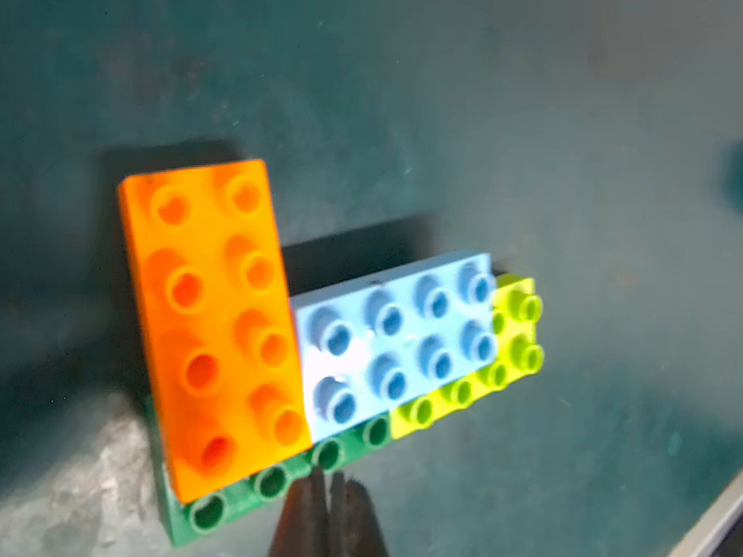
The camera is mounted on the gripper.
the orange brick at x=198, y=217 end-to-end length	5.9 cm
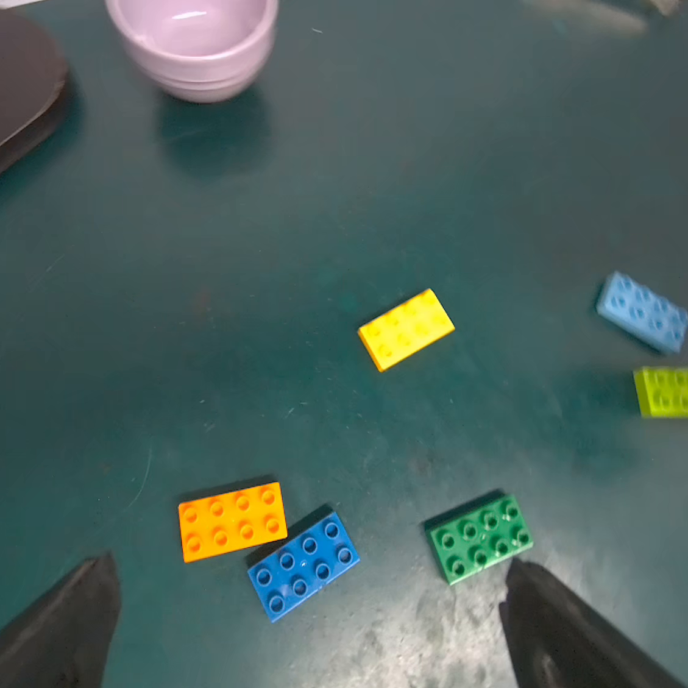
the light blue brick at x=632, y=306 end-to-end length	6.9 cm
